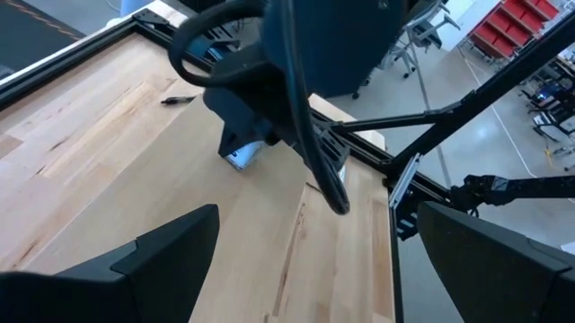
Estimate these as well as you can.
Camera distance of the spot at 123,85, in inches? approximately 21.7 in
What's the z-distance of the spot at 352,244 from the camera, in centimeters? approximately 59.3 cm
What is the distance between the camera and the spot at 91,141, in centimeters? approximately 45.4 cm
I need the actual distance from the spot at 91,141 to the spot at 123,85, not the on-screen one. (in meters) approximately 0.149 m
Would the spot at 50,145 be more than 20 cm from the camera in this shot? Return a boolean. true
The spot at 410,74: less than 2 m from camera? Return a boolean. false
